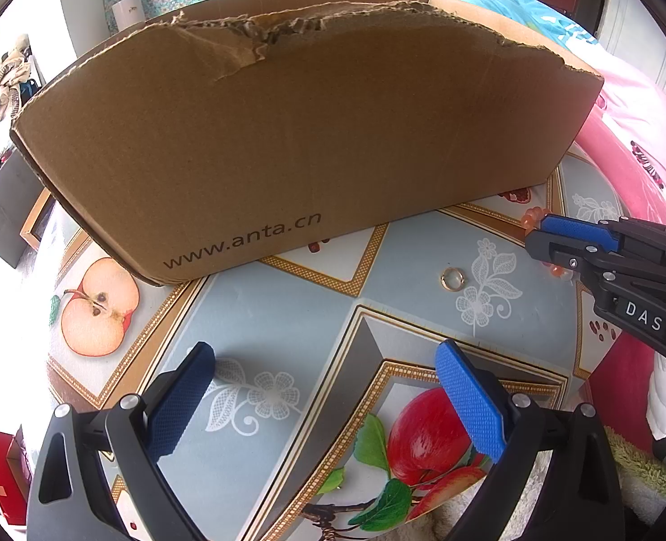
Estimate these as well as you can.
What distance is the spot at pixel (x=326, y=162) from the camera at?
It's 9.5 centimeters away.
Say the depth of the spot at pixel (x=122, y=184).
Somewhere near 6.7 centimeters.
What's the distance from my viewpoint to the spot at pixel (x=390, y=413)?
The depth is 10.3 centimeters.
